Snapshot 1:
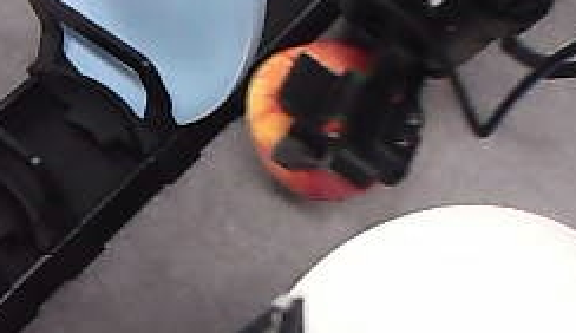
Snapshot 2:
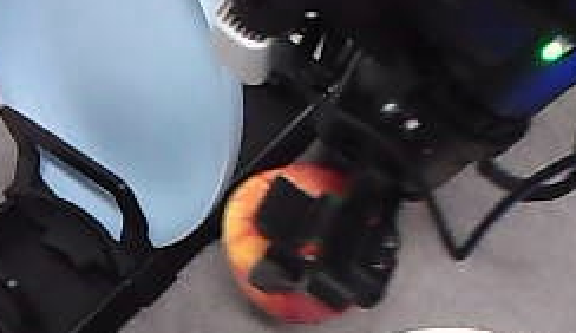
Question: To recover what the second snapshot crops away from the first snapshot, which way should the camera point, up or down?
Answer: down

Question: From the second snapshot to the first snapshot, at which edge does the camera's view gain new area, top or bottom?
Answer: bottom

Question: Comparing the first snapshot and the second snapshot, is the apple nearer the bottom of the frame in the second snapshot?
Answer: yes

